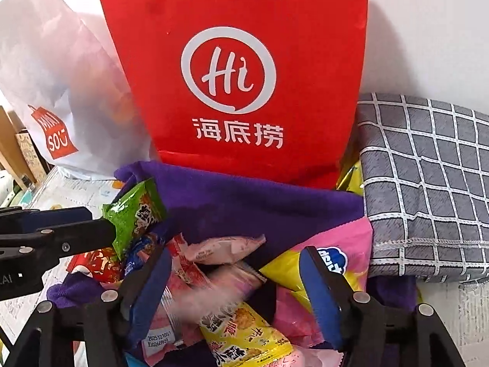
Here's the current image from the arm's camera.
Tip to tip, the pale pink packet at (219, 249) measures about 0.069 meters.
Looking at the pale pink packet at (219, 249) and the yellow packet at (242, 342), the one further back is the pale pink packet.
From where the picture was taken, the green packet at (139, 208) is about 0.220 meters away.
